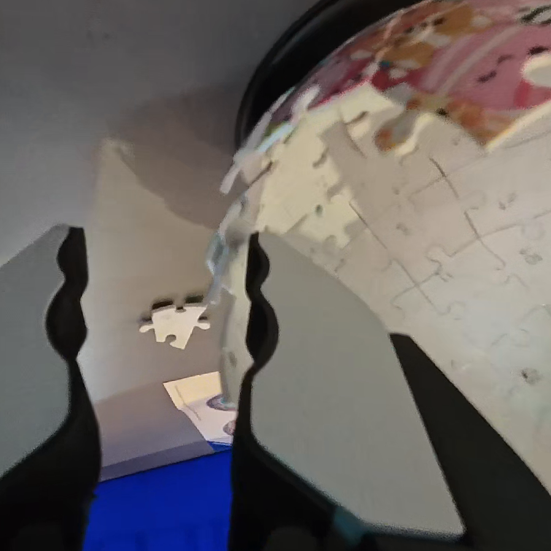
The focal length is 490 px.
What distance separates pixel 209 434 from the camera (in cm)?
37.5

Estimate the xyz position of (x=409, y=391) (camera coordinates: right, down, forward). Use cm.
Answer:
(2.0, 1.9, 8.7)

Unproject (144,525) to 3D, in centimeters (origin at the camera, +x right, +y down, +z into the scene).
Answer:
(-11.3, 20.9, 39.4)

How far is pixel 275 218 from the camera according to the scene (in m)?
0.117

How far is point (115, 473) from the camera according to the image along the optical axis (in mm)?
420

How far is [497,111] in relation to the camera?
7.0cm

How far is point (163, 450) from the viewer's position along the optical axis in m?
0.390

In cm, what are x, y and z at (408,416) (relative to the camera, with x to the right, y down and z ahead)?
(1.8, 2.2, 8.2)

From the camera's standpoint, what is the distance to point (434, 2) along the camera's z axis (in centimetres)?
9.4

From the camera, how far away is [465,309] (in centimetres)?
17.9

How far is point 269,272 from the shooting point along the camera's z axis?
11.0cm

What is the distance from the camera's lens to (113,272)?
7.69 inches
